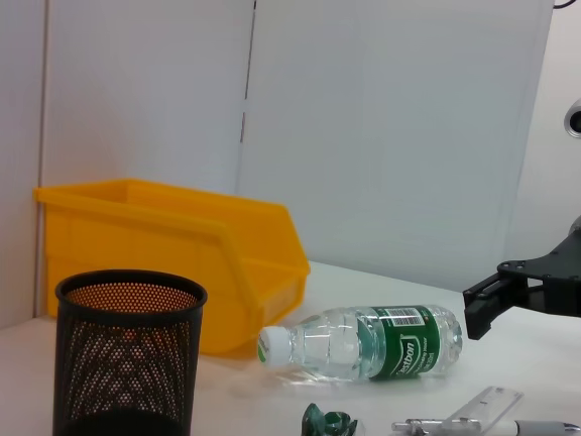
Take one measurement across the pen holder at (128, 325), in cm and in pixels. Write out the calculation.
True size ≈ 7.5 cm
Opposite edges: (56, 376), (194, 379)
Apparent size = √((194 - 56)² + (379 - 376)²) = 138 px
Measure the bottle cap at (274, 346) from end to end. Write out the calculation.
True size ≈ 3.1 cm
Opposite edges: (274, 326), (274, 366)
Apparent size = 366 - 326 = 40 px
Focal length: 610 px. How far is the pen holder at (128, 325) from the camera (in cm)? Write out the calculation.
Depth = focal length × true size / apparent size = 610 × 7.5 / 138 = 33.2 cm
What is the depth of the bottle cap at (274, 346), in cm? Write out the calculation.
Depth = focal length × true size / apparent size = 610 × 3.1 / 40 = 47.3 cm
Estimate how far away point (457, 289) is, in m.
0.869
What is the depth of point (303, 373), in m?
0.518
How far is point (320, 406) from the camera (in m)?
0.466
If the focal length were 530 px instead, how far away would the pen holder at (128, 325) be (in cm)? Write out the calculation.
Depth = focal length × true size / apparent size = 530 × 7.5 / 138 = 28.8 cm
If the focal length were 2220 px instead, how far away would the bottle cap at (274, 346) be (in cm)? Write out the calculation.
Depth = focal length × true size / apparent size = 2220 × 3.1 / 40 = 172.1 cm
